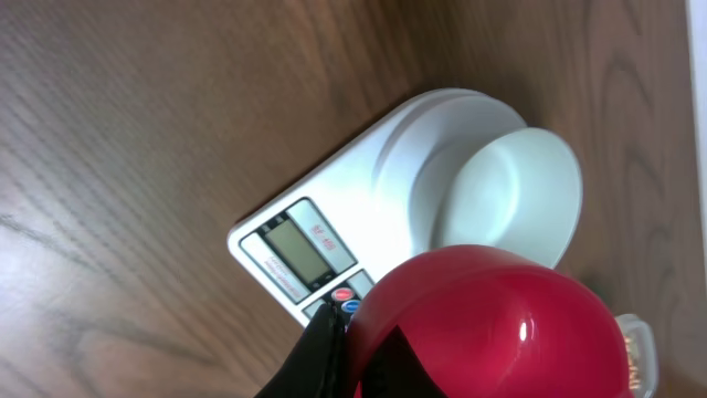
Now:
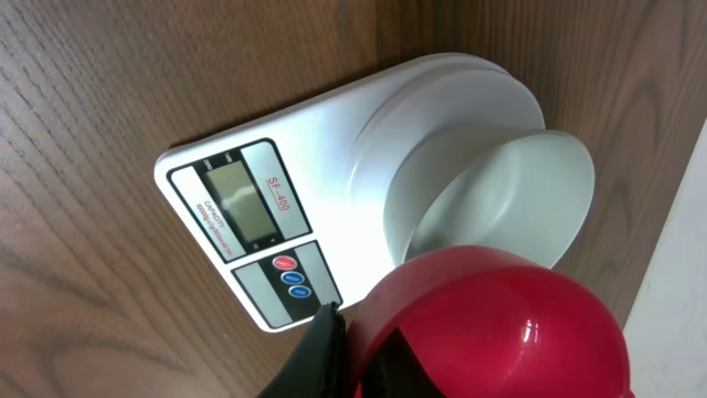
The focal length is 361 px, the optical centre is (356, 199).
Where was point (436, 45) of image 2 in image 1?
[414, 90]
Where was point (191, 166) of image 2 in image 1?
[254, 232]
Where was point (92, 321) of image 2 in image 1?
[204, 378]
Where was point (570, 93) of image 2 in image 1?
[544, 89]
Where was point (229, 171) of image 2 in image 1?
[282, 229]
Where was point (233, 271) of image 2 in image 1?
[303, 310]
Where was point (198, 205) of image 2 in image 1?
[265, 261]
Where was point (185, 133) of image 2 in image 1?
[243, 210]
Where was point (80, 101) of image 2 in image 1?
[170, 207]
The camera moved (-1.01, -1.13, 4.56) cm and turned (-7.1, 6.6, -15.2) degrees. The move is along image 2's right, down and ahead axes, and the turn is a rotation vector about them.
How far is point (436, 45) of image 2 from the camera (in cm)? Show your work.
Same point in image 1: (414, 90)
Lens distortion: small
Corrected for the turn = (414, 90) rotated by (7.1, -6.6, 15.2) degrees = (407, 56)
Disparity in x = 407 - 436 = -29 px
Pixels from centre = 407 - 356 = 51 px
Depth = (focal length * move right - pixels from centre * move ahead) / disparity = (361 * (-1.01) - 51 * 4.56) / (-29) = (-364.61 - 232.56) / (-29) = -597.17 / (-29) = 20.6 cm
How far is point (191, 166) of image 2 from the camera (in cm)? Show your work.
Same point in image 1: (254, 232)
Lens distortion: small
Corrected for the turn = (254, 232) rotated by (7.1, -6.6, 15.2) degrees = (208, 153)
Disparity in x = 208 - 191 = 17 px
Pixels from centre = 208 - 356 = -148 px
Depth = (focal length * move right - pixels from centre * move ahead) / disparity = (361 * (-1.01) - (-148) * 4.56) / 17 = (-364.61 - (-674.88)) / 17 = 310.27 / 17 = 18.3 cm
